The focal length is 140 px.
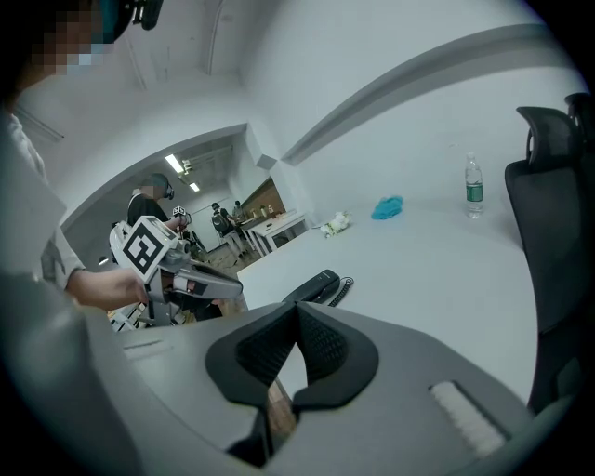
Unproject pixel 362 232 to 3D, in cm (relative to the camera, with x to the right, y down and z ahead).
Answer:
(29.7, -0.6, 61.4)

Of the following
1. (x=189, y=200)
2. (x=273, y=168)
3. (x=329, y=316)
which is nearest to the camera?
(x=329, y=316)

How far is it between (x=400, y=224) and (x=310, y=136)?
1174 mm

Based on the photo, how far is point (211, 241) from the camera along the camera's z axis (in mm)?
4865

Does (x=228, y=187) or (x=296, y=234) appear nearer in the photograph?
(x=296, y=234)

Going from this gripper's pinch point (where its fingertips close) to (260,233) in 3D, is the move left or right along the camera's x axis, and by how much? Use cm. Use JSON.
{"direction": "left", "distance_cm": 40.7}

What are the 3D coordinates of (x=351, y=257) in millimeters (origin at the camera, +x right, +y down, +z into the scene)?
(191, 84, 474)

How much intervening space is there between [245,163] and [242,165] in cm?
34.4

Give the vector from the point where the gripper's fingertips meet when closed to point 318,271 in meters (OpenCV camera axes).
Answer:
(0.081, 0.078, 0.380)

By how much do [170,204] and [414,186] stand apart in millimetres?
6403

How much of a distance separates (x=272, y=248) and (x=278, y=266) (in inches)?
34.72

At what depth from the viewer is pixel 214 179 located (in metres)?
4.707

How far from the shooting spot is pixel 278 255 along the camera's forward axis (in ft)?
2.543

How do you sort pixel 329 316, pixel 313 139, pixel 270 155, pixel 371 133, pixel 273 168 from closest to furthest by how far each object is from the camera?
1. pixel 329 316
2. pixel 371 133
3. pixel 313 139
4. pixel 270 155
5. pixel 273 168

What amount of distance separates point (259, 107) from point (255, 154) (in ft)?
2.118

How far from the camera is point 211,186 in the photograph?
185.05 inches

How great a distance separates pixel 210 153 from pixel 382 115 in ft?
12.534

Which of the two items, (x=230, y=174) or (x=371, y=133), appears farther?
(x=230, y=174)

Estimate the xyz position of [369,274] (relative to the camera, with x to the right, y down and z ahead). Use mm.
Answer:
(201, 114, 360)

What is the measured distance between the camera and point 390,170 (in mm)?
822

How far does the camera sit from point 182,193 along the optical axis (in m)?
4.247

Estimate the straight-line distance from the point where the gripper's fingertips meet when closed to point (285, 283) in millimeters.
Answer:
413

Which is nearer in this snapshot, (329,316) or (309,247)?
(329,316)

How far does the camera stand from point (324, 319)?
73 millimetres

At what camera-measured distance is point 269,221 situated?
203.7 cm

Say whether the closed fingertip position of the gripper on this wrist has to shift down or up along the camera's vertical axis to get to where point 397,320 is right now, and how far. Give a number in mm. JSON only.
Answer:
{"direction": "down", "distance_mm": 111}

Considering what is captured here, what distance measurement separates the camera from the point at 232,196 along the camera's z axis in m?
5.042
